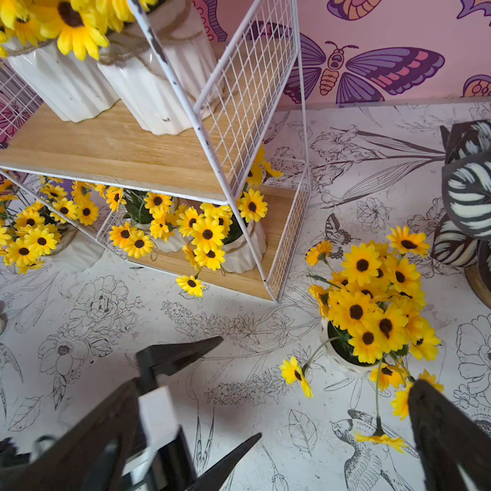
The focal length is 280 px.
Tell me if the white twine-wrapped sunflower pot at column 239, row 260 is further right than the fingers. Write 1 for yes and 0 for no. Answer: 0
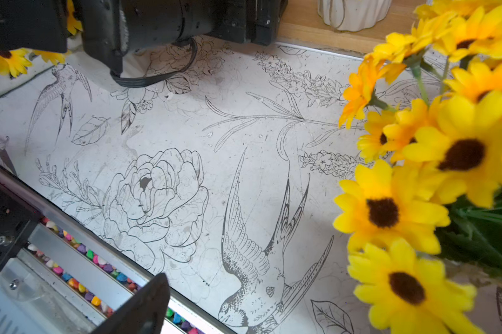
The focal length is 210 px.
Tell me if the sunflower pot at column 352, row 14 is further right than the fingers. Write 1 for yes and 0 for no. Answer: 1
